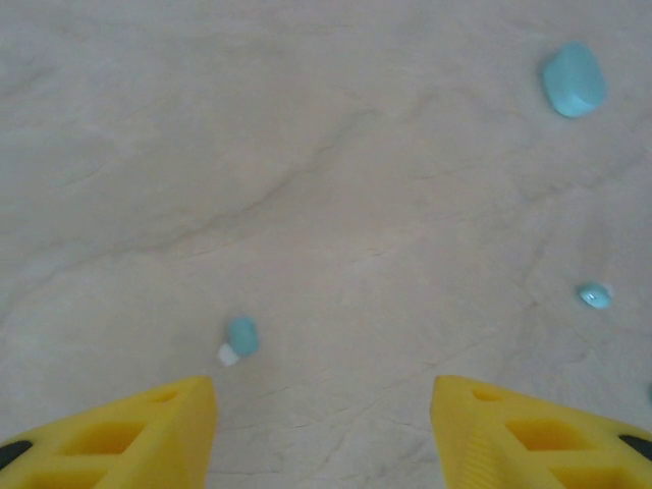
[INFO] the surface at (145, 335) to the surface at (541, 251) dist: 281 mm
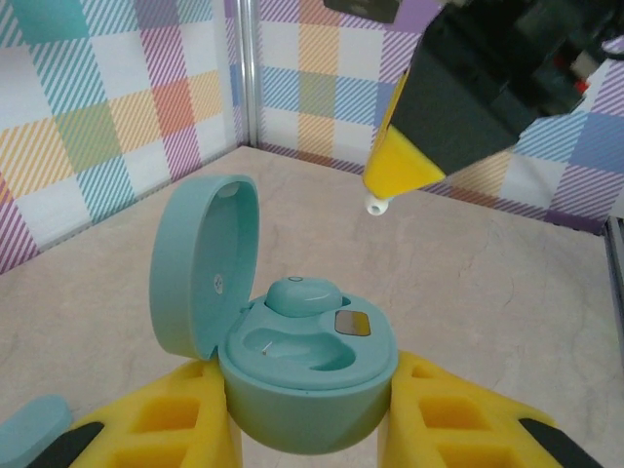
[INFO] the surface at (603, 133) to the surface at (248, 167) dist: 616 mm
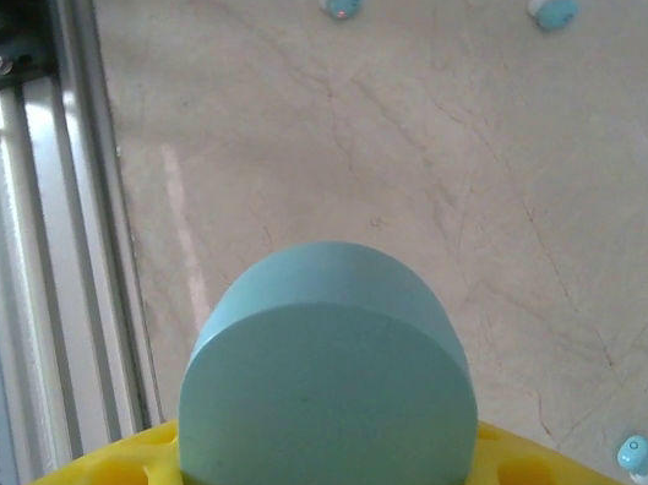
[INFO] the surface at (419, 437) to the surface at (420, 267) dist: 243 mm
